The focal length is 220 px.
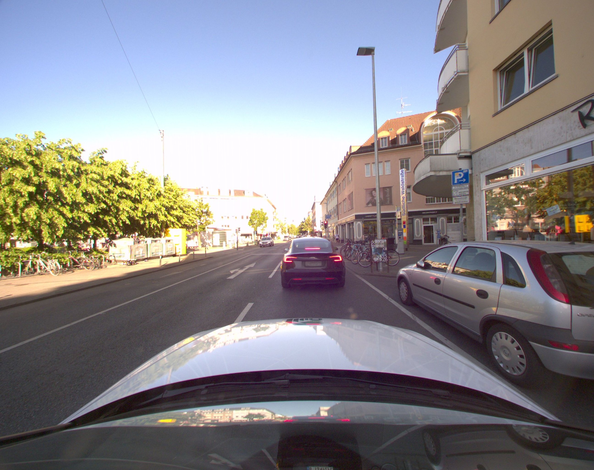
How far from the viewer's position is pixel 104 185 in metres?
13.3

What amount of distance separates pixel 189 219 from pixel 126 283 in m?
14.5

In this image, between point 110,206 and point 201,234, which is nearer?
point 110,206

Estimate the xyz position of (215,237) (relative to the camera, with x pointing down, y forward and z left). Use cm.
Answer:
(59, 3675, 1415)

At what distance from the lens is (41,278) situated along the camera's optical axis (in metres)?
9.56

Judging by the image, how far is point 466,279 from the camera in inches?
114

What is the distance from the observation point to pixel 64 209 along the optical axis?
445 inches

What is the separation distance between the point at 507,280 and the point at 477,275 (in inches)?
22.9

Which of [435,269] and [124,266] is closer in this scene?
[435,269]

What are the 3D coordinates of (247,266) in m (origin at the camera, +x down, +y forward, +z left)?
(1.64, 11.19, 2.70)

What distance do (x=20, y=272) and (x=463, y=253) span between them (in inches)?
660

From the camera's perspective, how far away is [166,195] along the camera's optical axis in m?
18.4

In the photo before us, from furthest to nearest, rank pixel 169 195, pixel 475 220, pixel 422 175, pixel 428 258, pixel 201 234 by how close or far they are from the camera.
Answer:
pixel 201 234 > pixel 169 195 > pixel 422 175 > pixel 475 220 > pixel 428 258

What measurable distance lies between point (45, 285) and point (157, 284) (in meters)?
4.32

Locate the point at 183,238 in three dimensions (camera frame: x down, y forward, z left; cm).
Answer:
(41, 2001, 1060)

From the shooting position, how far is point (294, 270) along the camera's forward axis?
5.83 m

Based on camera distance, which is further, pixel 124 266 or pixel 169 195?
pixel 169 195

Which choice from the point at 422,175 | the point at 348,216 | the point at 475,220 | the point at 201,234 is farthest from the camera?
the point at 201,234

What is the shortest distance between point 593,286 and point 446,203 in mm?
25721

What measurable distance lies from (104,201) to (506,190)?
66.9 feet

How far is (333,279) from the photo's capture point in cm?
581

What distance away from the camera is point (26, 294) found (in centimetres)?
685

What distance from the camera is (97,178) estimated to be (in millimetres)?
12511
